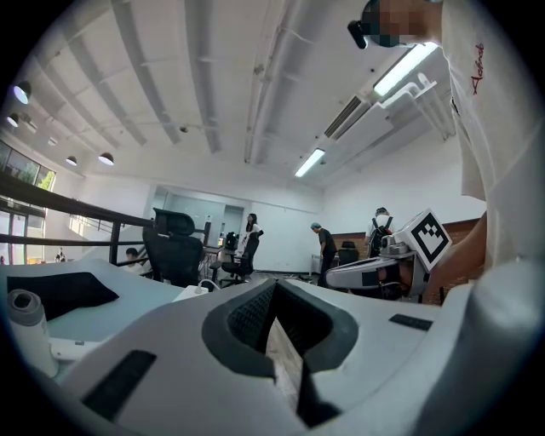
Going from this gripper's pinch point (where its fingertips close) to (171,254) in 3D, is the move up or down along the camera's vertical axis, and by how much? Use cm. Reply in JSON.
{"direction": "down", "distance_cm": 22.6}

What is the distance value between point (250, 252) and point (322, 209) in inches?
126.26

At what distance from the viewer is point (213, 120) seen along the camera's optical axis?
2660 millimetres

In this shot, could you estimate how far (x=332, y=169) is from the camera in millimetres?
3530

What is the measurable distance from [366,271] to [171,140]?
17.293 ft

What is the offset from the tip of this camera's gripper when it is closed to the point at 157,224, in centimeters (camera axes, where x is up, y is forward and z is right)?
(-0.6, 56.9, -77.0)

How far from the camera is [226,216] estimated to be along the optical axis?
5.355 metres

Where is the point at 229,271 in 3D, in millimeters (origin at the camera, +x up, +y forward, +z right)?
(-1032, 2192, -810)

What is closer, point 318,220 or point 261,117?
point 261,117

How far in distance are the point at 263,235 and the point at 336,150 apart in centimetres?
311.9

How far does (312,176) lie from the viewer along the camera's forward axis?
13.820 ft

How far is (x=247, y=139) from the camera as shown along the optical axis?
2987 millimetres

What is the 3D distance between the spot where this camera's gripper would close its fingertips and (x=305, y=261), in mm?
4418

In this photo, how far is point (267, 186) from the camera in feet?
13.610

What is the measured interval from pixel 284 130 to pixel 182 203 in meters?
4.858

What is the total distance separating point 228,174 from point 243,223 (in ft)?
6.889

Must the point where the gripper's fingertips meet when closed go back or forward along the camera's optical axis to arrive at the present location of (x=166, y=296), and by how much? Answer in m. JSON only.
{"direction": "forward", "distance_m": 0.247}

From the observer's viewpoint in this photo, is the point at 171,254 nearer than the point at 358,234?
Yes

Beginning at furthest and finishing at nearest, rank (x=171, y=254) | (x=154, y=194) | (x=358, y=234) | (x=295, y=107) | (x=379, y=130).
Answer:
(x=154, y=194)
(x=358, y=234)
(x=295, y=107)
(x=379, y=130)
(x=171, y=254)

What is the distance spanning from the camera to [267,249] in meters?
3.909

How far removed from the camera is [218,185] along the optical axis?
12.349 ft

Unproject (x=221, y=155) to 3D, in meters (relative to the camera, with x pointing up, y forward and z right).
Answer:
(2.027, 3.918, -1.733)

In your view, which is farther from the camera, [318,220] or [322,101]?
[318,220]

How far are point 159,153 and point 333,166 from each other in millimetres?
5766

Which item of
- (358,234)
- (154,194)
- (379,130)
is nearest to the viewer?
(379,130)

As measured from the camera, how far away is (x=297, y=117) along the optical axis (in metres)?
2.316

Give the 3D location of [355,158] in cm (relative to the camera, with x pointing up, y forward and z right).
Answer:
(141.3, 272.1, 204.2)
